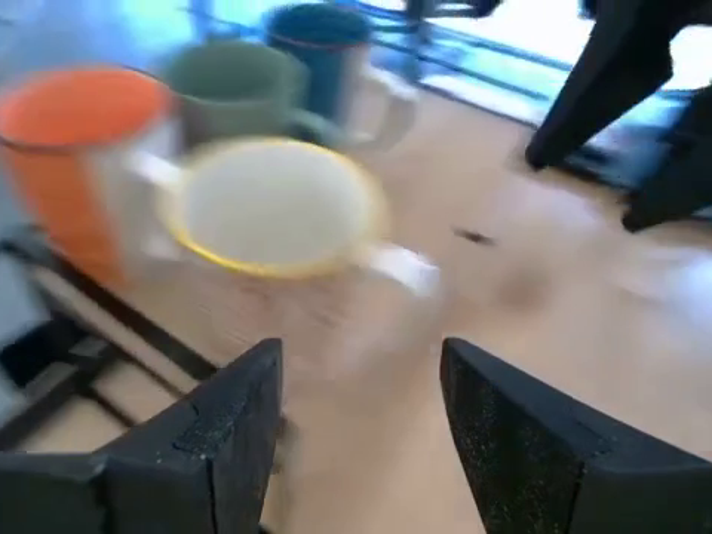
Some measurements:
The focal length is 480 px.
If the gripper wants to steer clear of the green mug near (238, 82), which way should it move laterally? right
Which way across the photo must the orange mug near (68, 123) be dragged so that it reaches the green mug near (238, 82)? Answer right or left. right
In the camera view, which way is the orange mug near (68, 123) from the cream-white mug near (246, 177): left or right? left
